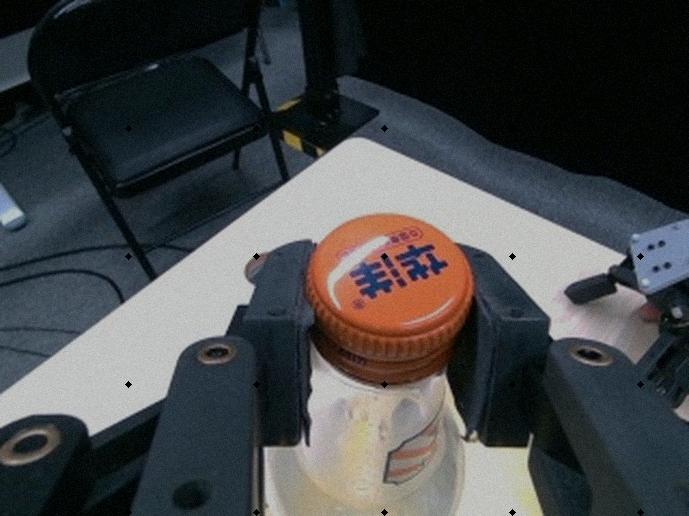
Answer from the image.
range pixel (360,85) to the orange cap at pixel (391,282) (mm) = 1863
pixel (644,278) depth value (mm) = 331
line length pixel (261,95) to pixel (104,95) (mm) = 409
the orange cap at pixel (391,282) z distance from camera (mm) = 84
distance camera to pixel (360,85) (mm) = 1818
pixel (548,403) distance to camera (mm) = 72
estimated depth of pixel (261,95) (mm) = 1138
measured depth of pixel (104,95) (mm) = 1173
